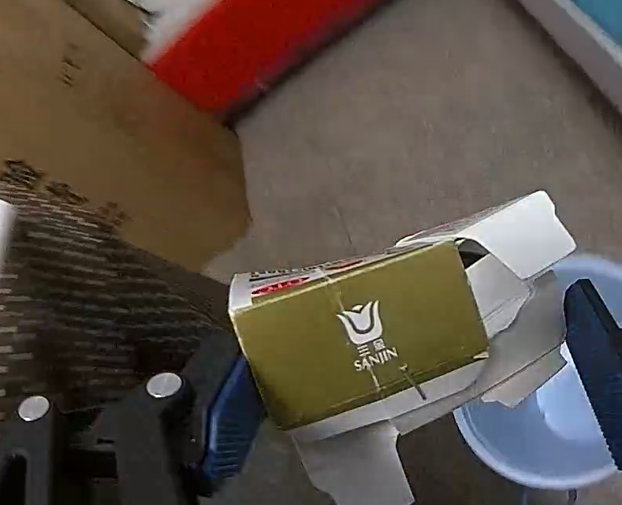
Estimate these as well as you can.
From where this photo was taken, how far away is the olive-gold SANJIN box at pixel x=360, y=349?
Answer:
9.4 cm
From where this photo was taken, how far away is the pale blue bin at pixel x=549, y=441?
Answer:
59.2 cm
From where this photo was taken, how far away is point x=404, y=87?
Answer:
106.2 cm
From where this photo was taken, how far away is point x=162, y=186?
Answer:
107.1 cm
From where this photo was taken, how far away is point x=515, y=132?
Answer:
83.8 cm
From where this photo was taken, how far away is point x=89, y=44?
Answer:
99.8 cm
